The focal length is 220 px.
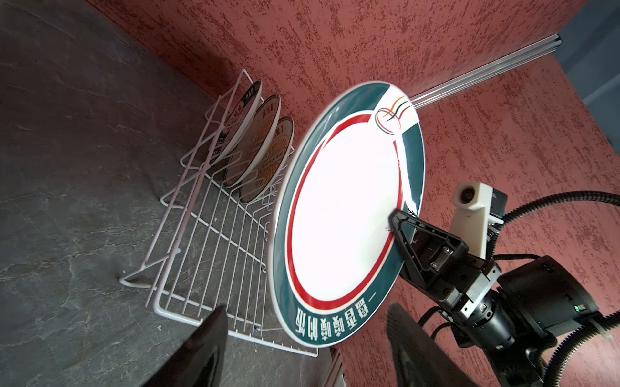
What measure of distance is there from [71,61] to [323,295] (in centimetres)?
39.5

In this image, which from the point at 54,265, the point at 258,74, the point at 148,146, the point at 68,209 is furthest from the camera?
the point at 258,74

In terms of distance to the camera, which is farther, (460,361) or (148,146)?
(460,361)

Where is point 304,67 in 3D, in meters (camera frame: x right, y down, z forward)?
(-0.009, -0.287, 0.535)

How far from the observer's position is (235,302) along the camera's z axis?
1.308 feet

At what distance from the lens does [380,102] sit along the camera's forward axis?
0.537ft

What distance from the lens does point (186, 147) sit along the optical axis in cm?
40.5

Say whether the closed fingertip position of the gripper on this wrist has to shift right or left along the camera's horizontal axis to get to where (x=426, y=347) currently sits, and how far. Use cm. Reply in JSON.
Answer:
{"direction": "right", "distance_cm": 3.8}

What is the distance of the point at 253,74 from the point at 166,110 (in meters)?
0.221

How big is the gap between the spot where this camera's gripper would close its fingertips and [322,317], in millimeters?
86

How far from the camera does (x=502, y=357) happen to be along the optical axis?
255mm

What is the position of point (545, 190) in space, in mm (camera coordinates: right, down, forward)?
(712, -6, 652)

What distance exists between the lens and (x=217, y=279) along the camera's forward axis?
0.378 m

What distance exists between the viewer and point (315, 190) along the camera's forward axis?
14.6cm

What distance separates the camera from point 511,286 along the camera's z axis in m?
0.245

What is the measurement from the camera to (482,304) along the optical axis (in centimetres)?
23.5

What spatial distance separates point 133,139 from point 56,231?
0.147 m

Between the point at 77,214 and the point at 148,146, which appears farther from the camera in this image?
the point at 148,146

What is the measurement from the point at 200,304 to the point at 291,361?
0.306 meters

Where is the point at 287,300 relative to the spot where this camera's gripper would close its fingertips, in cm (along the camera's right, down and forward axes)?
(-1.2, 1.2, 4.1)

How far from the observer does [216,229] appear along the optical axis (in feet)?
1.346

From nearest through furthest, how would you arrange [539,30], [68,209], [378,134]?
[378,134] < [68,209] < [539,30]

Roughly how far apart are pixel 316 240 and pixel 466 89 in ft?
2.956

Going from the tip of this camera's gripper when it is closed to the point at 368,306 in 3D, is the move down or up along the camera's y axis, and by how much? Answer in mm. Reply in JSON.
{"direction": "down", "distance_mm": 54}

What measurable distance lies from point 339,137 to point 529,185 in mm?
835

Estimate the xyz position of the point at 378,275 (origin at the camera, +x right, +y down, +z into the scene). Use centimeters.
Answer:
(7.4, 8.2, 22.8)
